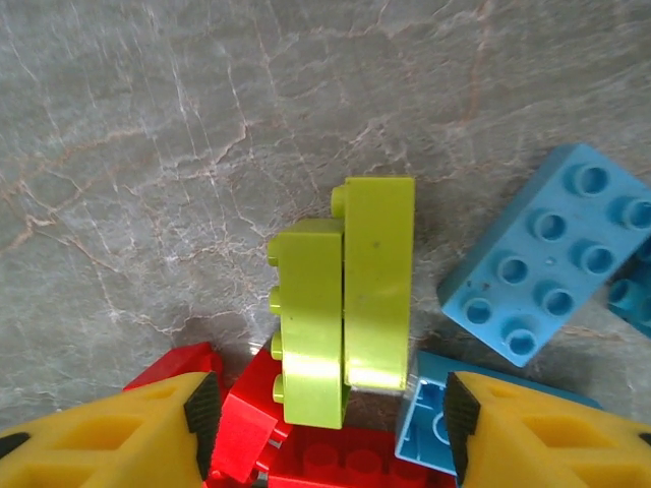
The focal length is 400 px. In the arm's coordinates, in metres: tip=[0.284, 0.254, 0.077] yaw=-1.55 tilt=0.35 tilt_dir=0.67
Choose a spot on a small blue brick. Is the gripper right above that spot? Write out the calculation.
Small blue brick: at (577, 221)
Where the gripper would land: (350, 342)
Gap right in the image ≈ 0.063 m
Gap up in the image ≈ 0.037 m
Image right, in the arm's axes = (cos(yaw), sin(yaw)) = (cos(-1.55), sin(-1.55)) = (0.021, -1.000)
Image up, in the arm's axes = (-sin(yaw), cos(yaw)) = (1.000, 0.021)
Move = gap right · image right + gap up · image up = 0.063 · (0.021, -1.000) + 0.037 · (1.000, 0.021) = (0.038, -0.062) m
New position = tip + move = (0.284, 0.254) + (0.038, -0.062) = (0.322, 0.192) m
Length of the move = √(0.038² + (-0.062)²) = 0.073 m
Lined up (within 0.02 m)? 0.073 ≥ 0.02, so no
